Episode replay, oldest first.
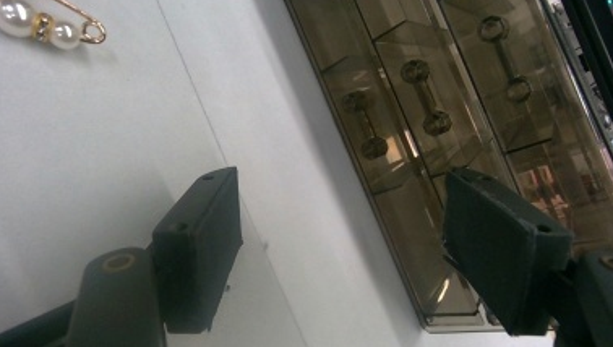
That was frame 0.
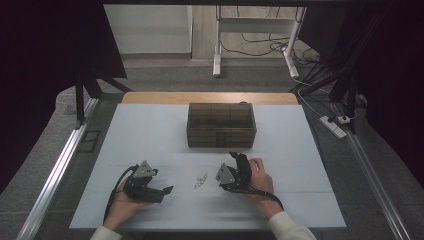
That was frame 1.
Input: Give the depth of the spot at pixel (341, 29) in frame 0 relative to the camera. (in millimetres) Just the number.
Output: 176
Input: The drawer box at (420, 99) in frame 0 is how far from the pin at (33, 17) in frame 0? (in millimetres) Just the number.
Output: 141
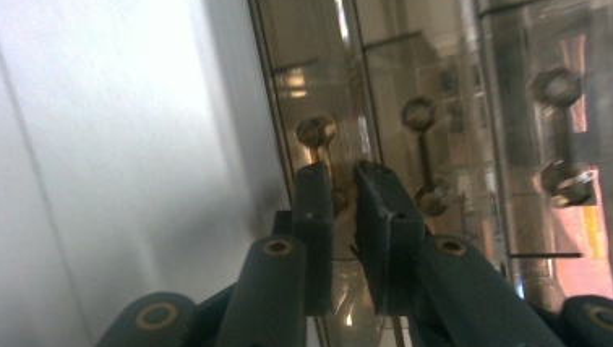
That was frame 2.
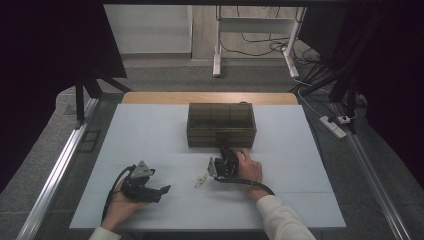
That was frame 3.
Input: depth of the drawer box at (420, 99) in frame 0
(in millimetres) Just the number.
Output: 160
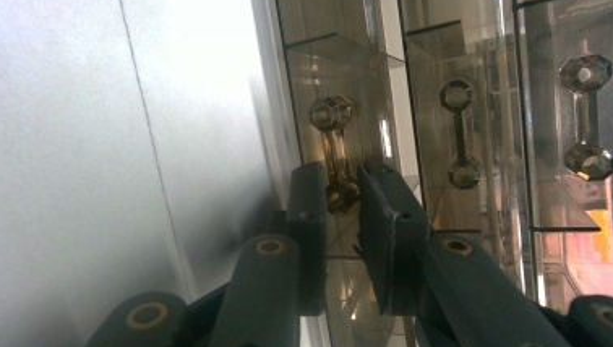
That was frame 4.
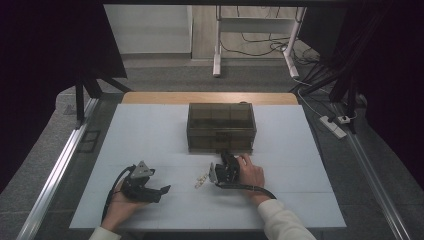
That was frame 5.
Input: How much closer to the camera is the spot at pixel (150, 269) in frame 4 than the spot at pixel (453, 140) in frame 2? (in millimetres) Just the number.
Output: 22
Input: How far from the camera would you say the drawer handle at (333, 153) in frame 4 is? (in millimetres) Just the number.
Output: 97
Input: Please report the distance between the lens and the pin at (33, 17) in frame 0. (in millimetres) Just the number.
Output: 91
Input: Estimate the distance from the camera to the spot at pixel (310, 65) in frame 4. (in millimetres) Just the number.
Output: 97
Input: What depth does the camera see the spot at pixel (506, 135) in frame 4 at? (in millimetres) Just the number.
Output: 93
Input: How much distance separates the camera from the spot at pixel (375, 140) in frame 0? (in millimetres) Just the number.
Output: 180
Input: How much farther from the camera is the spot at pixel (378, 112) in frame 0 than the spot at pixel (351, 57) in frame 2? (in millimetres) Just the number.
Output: 83
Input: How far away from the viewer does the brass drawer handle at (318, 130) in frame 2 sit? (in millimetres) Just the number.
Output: 98
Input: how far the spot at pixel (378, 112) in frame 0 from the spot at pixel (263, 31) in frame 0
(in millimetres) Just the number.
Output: 68
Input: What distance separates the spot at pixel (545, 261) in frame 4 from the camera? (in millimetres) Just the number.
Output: 97
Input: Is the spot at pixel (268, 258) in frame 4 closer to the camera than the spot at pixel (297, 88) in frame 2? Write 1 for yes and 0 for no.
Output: 1
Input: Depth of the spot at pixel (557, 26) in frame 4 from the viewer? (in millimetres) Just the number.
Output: 86
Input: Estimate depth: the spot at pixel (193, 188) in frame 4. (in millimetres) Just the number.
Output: 80
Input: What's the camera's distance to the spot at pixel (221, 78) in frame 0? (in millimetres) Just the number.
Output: 142
